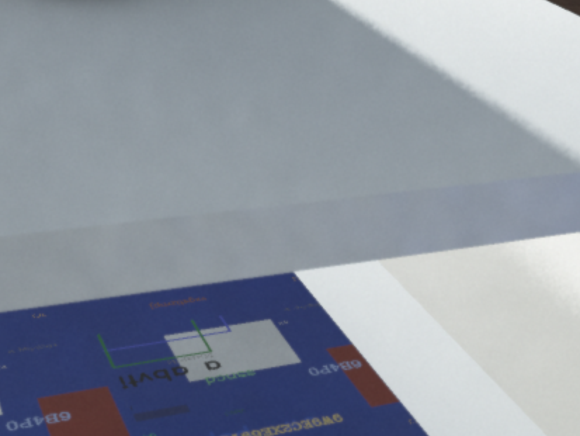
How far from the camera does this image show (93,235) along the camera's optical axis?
232 millimetres

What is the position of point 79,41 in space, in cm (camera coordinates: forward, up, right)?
(34.5, 5.3, -6.4)

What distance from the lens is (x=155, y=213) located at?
238 millimetres

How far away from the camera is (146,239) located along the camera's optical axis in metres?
0.237

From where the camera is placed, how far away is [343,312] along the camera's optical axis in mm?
548

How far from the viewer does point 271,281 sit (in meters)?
0.538

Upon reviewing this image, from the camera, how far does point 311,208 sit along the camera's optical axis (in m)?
0.249

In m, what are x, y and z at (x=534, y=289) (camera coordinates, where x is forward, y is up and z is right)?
(0.618, -0.040, 0.137)

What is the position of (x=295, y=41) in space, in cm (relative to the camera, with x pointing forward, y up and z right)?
(36.0, 5.6, 0.2)

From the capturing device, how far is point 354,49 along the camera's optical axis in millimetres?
356

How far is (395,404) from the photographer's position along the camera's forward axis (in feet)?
1.474

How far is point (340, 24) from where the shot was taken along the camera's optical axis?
1.252ft
